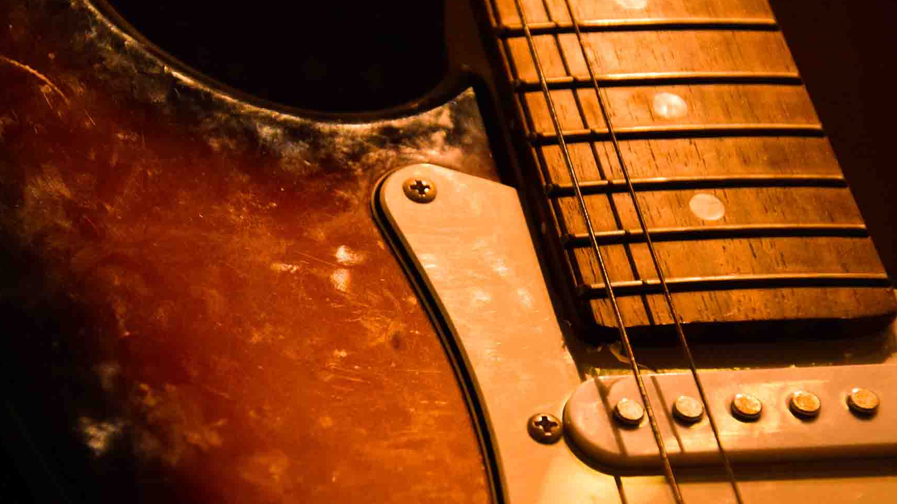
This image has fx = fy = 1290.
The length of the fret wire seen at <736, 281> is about 0.056 meters.
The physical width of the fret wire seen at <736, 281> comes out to 0.002 meters.
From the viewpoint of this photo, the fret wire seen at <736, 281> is 0.234 meters away.
